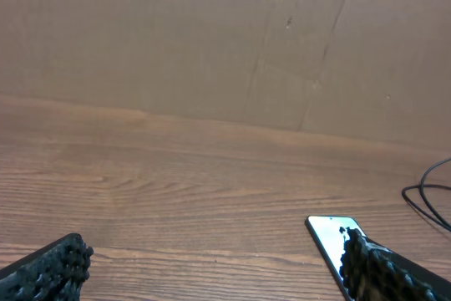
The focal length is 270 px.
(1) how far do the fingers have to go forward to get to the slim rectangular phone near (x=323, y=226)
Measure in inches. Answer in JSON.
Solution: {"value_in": 8.4}
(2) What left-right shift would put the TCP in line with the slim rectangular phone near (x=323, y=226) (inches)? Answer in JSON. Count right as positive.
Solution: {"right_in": 5.6}
